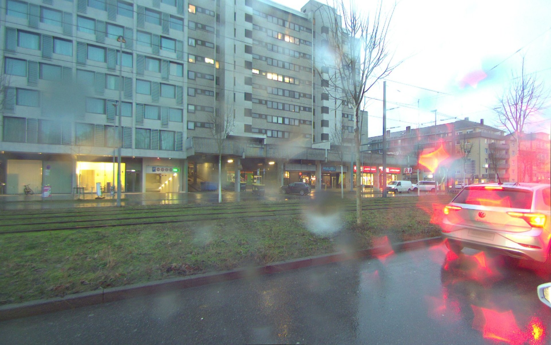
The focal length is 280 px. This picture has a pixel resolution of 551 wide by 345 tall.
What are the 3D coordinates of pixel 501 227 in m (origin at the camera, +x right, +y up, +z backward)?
(3.81, -0.86, -4.80)

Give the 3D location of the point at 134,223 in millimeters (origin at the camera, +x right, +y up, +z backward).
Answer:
(-4013, -1311, -7921)

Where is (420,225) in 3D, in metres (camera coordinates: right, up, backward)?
(4.02, -1.38, -7.97)

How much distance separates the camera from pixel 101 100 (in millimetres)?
31695

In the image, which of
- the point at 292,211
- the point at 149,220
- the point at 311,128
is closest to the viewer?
the point at 149,220

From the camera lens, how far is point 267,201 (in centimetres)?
1631

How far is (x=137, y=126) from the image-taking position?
33671mm

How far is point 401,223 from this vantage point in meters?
8.13

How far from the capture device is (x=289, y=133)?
58.8 m

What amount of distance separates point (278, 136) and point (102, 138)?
32.3 meters

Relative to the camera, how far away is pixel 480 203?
5.06m

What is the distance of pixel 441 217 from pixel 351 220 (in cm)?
359

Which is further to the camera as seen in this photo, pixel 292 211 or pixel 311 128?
pixel 311 128

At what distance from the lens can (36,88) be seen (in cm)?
2889

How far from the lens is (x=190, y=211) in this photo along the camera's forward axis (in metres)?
10.9

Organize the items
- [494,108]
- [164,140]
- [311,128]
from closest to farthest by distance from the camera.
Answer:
[494,108], [164,140], [311,128]

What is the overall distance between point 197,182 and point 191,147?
14.5 meters

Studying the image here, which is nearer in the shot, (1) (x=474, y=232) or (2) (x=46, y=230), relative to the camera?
(1) (x=474, y=232)

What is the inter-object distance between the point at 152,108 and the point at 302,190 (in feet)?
71.4

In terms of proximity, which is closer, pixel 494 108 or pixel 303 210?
pixel 303 210

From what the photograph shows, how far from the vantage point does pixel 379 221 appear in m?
8.63

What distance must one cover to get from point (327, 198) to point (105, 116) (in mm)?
27425

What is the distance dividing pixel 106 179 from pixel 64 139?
232 inches
